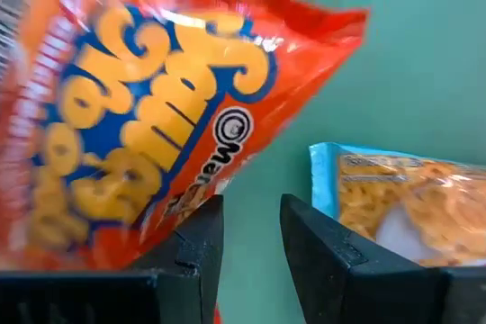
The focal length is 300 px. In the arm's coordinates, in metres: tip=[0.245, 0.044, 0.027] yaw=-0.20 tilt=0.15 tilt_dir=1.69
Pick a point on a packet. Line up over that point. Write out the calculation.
Packet: at (433, 207)
Spot straight below the gripper: (255, 182)
Gap right in the picture ≈ 0.072 m
Gap up in the picture ≈ -0.003 m
Picture right, in the arm's axes = (cos(yaw), sin(yaw)) = (cos(-0.20), sin(-0.20)) = (0.980, -0.199)
Picture up, in the arm's axes = (-sin(yaw), cos(yaw)) = (0.199, 0.980)
Move = gap right × picture right + gap up × picture up = 0.072 × (0.980, -0.199) + (-0.003) × (0.199, 0.980) = (0.070, -0.017) m
New position = tip + move = (0.245, 0.044) + (0.070, -0.017) = (0.315, 0.027) m
Length of the move = √(0.070² + (-0.017)²) = 0.072 m
Lined up before the move (within 0.02 m)? 0.072 ≥ 0.02, so no
